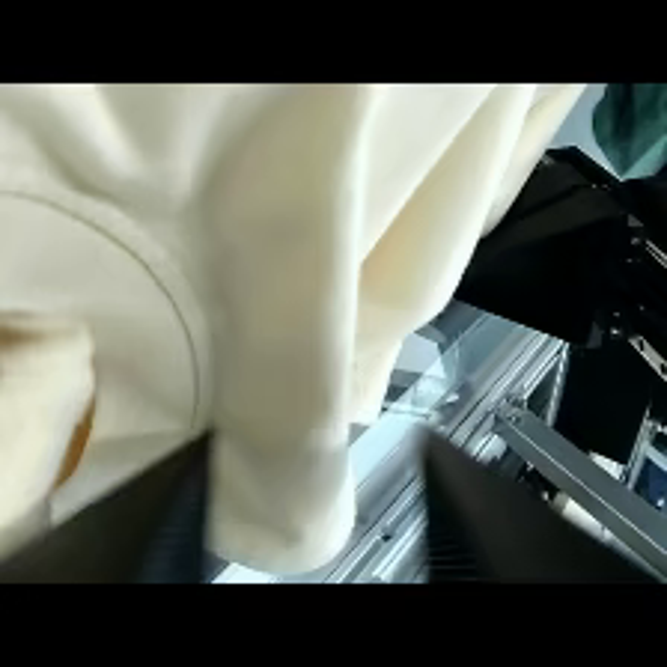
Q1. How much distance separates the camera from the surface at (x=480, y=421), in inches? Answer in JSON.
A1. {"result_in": 20.3}

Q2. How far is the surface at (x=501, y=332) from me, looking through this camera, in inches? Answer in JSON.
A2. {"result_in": 19.6}

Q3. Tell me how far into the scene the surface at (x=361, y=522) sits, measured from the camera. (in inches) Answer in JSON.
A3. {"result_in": 16.7}

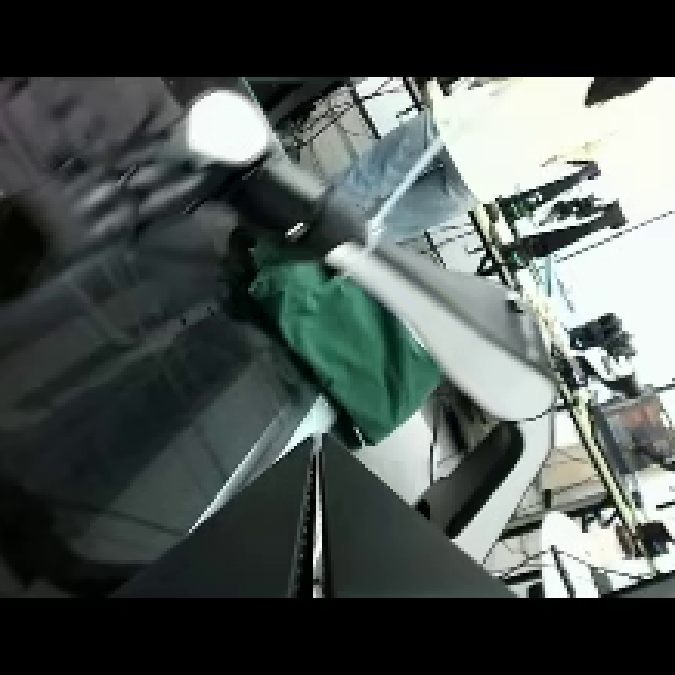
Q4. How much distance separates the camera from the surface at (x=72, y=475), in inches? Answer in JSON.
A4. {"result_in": 21.7}

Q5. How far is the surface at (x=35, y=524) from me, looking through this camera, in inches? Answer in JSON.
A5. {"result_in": 19.9}

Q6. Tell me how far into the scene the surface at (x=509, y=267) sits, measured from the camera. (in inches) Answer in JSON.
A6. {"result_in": 104.2}

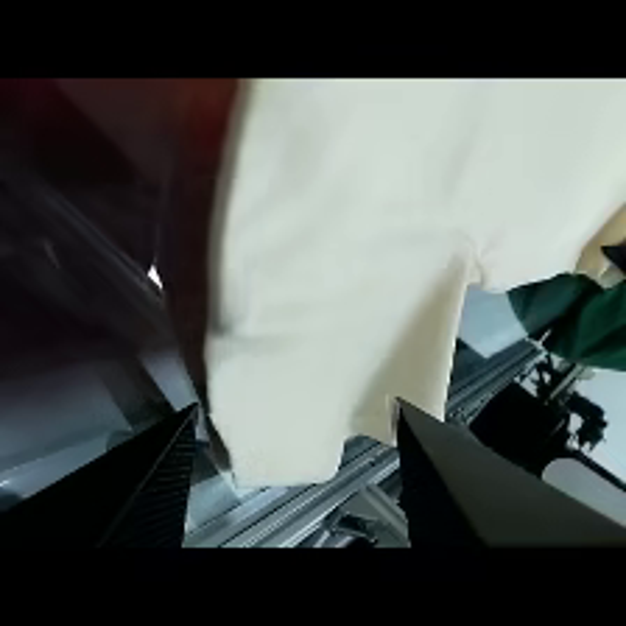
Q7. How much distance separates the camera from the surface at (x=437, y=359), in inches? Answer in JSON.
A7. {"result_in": 13.0}

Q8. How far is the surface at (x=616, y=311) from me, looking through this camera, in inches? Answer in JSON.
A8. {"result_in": 36.8}

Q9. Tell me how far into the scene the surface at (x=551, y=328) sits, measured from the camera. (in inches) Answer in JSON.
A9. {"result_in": 37.9}

